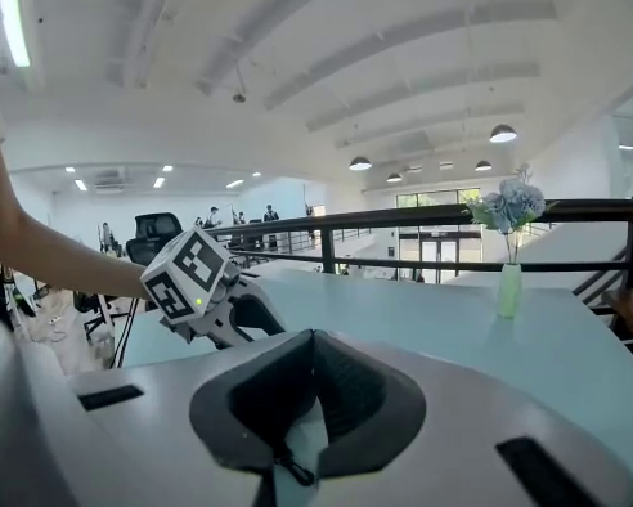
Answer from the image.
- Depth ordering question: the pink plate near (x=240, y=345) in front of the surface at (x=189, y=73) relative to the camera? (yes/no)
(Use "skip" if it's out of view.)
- skip
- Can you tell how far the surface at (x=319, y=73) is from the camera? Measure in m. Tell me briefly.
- Maybe 2.55 meters.
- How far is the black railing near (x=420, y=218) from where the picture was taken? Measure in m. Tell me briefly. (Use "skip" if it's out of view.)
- Around 0.66 meters.
